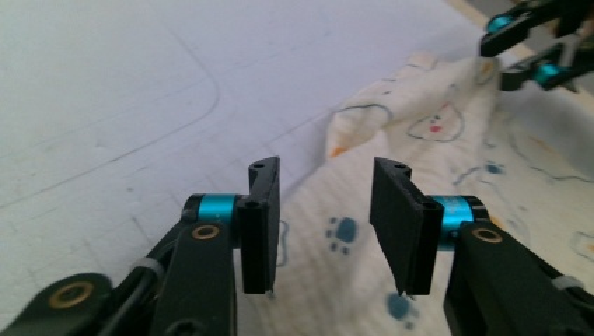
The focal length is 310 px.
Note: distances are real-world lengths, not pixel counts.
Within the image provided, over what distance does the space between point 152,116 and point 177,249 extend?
0.410ft

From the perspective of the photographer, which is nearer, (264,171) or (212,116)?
(264,171)

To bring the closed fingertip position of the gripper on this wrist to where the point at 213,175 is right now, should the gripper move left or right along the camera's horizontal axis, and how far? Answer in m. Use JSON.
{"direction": "left", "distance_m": 0.053}

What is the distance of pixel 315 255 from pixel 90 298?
4.08 inches

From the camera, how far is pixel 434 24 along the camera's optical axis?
330 mm

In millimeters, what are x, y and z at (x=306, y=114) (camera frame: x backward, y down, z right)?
(-201, -36, 6)

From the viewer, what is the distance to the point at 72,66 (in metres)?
0.169

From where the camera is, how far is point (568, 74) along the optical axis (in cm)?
20.8

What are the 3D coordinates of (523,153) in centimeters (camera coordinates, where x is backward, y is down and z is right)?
(-25.0, -1.2, 18.8)

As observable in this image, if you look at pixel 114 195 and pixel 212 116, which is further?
pixel 212 116

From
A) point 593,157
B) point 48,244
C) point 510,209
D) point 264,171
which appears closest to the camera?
point 264,171

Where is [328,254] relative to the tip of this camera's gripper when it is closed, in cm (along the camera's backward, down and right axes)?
(-3.1, 3.3, 0.5)

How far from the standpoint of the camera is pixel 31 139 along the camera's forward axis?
0.142 metres

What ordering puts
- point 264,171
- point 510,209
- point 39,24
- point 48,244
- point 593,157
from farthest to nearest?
point 593,157
point 510,209
point 39,24
point 48,244
point 264,171

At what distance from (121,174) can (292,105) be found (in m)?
0.108

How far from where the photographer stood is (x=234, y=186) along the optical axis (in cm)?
15.9

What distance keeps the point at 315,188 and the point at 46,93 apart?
14.8cm

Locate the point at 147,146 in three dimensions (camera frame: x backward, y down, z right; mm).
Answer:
(-157, -11, -77)

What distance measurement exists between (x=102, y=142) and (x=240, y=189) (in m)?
0.072

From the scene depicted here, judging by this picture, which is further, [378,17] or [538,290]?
[378,17]

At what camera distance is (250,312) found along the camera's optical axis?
130 mm

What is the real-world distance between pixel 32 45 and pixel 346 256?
0.204m

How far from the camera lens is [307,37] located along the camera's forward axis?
248 mm

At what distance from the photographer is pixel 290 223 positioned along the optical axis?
149 mm

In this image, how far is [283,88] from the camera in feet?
0.682

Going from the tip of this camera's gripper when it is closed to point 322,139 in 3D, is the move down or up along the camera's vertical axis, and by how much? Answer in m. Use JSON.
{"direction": "up", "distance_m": 0.026}

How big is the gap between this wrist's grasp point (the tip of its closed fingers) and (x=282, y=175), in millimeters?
60
